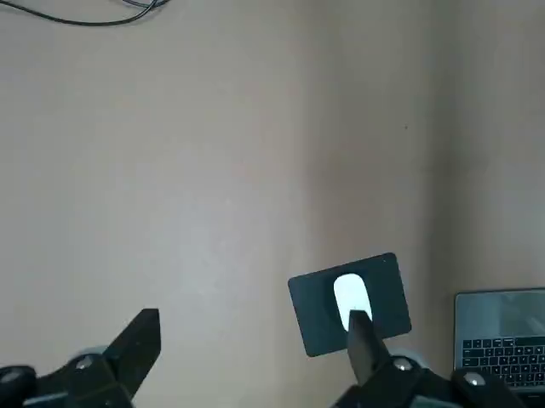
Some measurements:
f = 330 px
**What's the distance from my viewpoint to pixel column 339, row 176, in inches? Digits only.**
23.5

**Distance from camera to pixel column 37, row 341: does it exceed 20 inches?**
yes

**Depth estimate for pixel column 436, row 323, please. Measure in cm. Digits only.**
62.6

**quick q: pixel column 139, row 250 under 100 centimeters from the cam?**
yes

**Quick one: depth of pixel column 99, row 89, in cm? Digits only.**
57.7

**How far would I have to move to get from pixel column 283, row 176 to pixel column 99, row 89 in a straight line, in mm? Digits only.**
358

